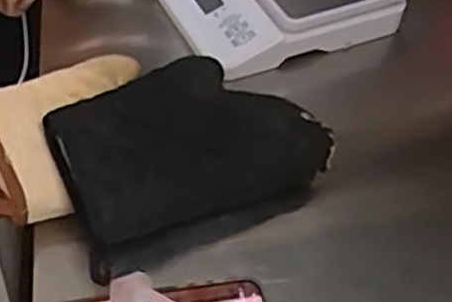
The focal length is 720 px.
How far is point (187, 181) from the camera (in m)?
0.552
